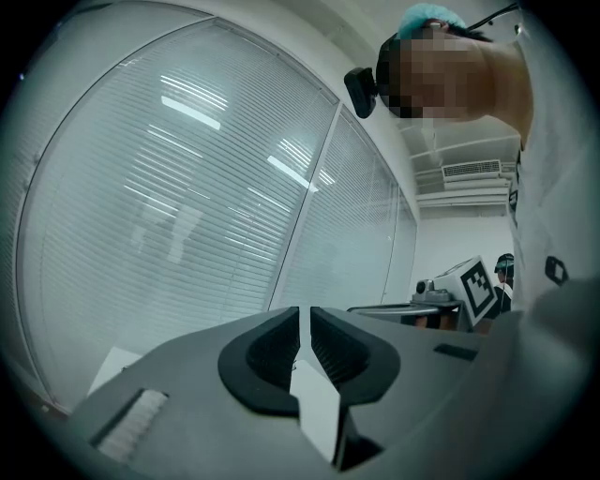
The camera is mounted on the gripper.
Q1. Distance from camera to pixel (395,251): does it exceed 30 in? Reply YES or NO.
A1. YES.

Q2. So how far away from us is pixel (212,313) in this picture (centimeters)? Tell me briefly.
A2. Seen from the camera, pixel (212,313) lies at a depth of 38.6 cm.

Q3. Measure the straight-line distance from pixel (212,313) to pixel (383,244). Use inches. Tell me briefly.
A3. In the real scene, pixel (212,313) and pixel (383,244) are separated by 44.0 in, point to point.

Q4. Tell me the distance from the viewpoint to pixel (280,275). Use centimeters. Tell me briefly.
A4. The camera sees pixel (280,275) at a depth of 48.5 cm.

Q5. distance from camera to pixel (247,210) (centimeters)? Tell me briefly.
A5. Seen from the camera, pixel (247,210) lies at a depth of 44.7 cm.

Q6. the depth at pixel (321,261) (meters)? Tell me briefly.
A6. Pixel (321,261) lies at roughly 0.631 m from the camera.

